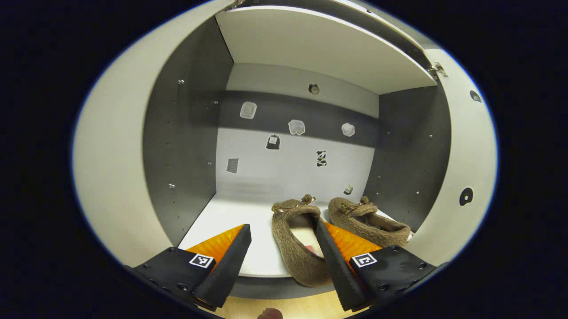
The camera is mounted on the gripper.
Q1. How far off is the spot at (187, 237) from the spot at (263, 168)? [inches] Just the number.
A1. 11.6

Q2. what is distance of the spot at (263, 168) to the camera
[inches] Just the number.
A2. 16.2

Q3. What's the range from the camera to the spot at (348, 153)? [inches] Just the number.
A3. 17.3

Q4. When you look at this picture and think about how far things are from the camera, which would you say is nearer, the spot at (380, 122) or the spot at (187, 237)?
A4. spot at (187, 237)

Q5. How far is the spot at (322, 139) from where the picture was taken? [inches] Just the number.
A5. 16.4

